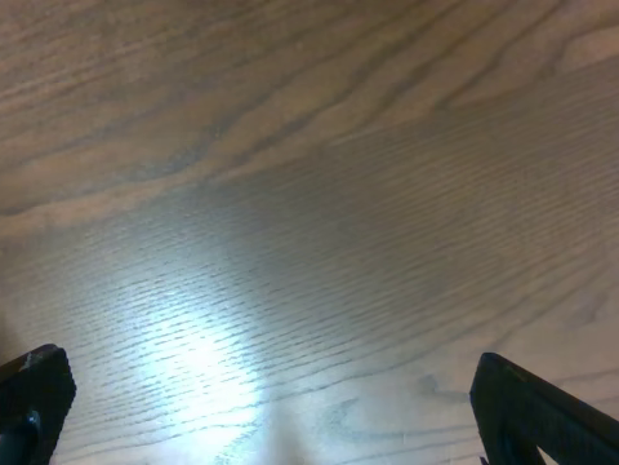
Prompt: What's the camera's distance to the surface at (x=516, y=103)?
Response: 10.7 inches

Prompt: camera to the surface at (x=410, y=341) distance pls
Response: 12.1 inches

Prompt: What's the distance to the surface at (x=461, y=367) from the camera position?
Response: 12.6 inches

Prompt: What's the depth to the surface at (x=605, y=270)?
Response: 12.4 inches

